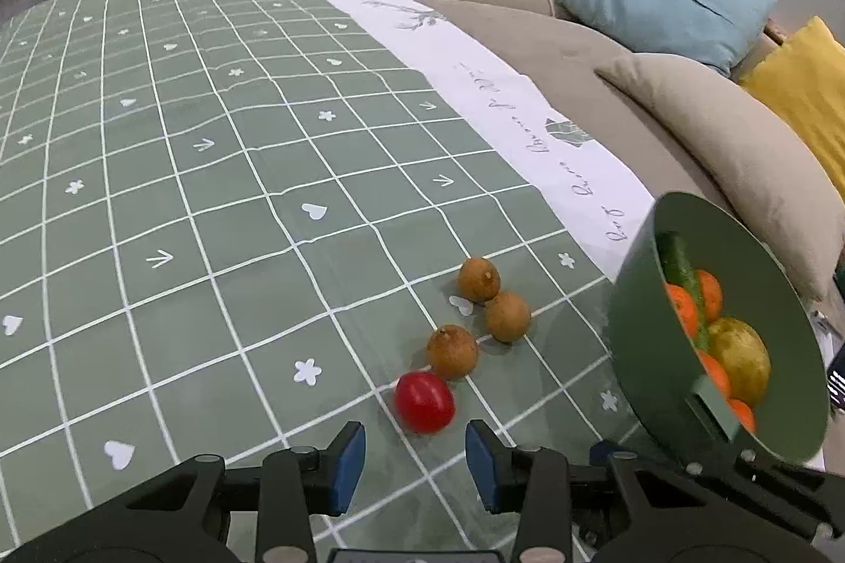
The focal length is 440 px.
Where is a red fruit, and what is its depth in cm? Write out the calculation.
Pixel: (424, 400)
Edge pixels: (410, 373), (438, 430)
Span in pixels = √((438 − 410)² + (430 − 373)²) = 64 px
Physical span ≈ 2.9 cm
Depth = focal length × physical span ÷ span in pixels = 440 × 2.9 ÷ 64 = 19.9 cm
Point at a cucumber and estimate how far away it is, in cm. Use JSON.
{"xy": [671, 246], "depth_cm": 25.9}
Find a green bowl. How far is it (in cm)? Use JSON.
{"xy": [677, 402], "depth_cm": 18.5}
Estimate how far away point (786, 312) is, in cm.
25.3
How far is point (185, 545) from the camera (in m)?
0.058
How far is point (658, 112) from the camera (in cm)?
47.8
